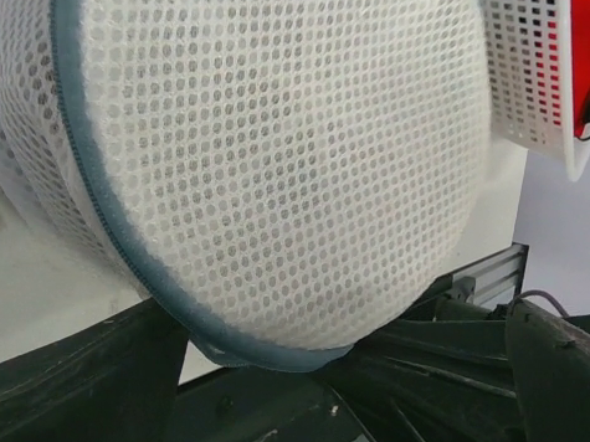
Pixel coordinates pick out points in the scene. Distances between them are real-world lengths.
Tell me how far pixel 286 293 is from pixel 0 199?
5.49 inches

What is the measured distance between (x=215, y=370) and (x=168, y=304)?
227 millimetres

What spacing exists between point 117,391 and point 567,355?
0.090m

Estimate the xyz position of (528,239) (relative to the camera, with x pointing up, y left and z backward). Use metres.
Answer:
(-0.028, -0.367, -0.803)

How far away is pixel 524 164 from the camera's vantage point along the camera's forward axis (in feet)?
2.358

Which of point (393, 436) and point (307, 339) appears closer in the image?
point (307, 339)

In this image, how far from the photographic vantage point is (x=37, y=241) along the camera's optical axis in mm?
241

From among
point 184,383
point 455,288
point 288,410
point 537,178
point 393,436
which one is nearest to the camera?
point 393,436

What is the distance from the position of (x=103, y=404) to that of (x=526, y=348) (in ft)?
0.309

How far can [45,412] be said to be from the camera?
0.089m

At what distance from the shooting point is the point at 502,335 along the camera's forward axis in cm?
17.4

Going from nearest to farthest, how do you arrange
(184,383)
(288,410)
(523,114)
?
(184,383) < (288,410) < (523,114)

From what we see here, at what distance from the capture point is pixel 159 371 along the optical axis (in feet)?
0.441

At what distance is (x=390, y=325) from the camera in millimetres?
183

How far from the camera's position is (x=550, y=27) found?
426mm

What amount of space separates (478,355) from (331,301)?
2.13 inches

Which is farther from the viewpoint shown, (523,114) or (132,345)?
(523,114)

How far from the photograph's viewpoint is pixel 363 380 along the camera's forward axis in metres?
0.176

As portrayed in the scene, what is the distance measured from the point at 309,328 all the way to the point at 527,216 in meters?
0.736

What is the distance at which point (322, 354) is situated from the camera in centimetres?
16.7

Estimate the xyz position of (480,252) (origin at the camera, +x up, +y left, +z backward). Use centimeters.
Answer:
(-4.0, -23.5, -65.7)

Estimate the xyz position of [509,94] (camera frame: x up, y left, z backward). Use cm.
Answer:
(12.6, -21.4, -51.8)

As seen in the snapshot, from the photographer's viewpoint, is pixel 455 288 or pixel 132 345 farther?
pixel 455 288
